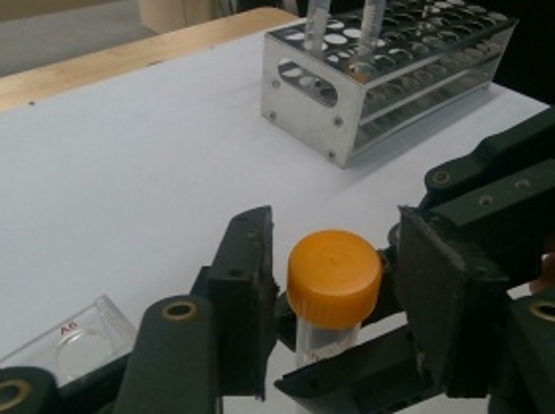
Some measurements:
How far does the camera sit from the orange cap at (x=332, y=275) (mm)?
94mm
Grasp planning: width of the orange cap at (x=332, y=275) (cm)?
2cm
